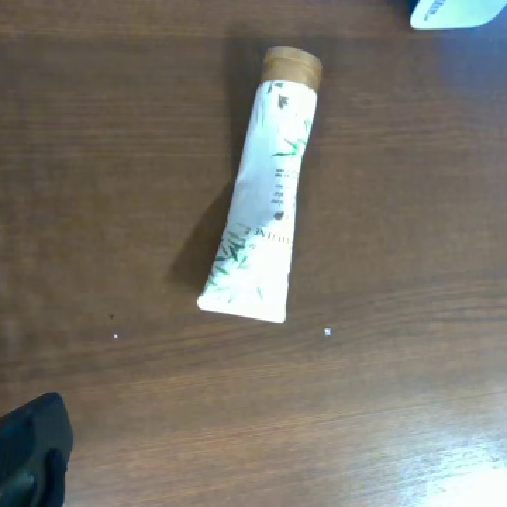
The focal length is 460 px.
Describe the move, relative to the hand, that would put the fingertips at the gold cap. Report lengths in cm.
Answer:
left: 0.7 / up: 4.9 / forward: 30.6
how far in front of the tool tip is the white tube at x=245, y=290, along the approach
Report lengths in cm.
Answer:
23.5
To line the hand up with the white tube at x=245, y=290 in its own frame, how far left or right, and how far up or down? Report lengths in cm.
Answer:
left: 4.1 / down: 10.9
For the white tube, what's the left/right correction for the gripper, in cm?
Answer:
left: 4.1
